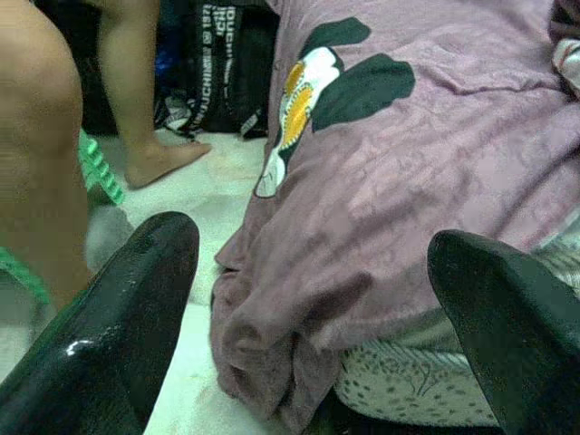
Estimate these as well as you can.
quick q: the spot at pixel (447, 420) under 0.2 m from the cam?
no

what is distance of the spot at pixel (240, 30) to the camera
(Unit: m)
about 0.931 m

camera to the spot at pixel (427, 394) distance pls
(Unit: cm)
about 27.2 cm

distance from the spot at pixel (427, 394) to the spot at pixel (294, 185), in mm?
about 195 mm

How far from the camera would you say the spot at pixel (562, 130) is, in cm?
about 19.0 cm

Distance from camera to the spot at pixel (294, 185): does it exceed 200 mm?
yes

